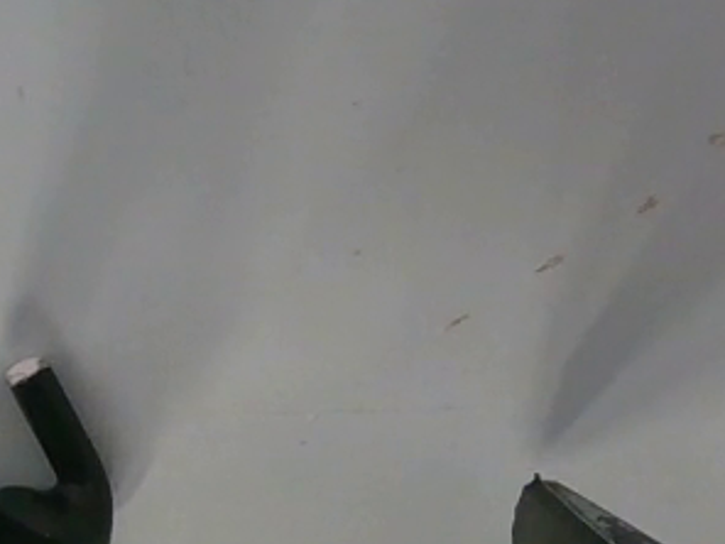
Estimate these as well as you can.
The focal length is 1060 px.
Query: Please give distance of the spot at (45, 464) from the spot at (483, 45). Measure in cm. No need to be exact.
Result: 8 cm.
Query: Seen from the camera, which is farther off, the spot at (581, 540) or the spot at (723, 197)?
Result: The spot at (723, 197).
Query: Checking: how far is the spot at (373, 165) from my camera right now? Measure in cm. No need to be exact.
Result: 14 cm.
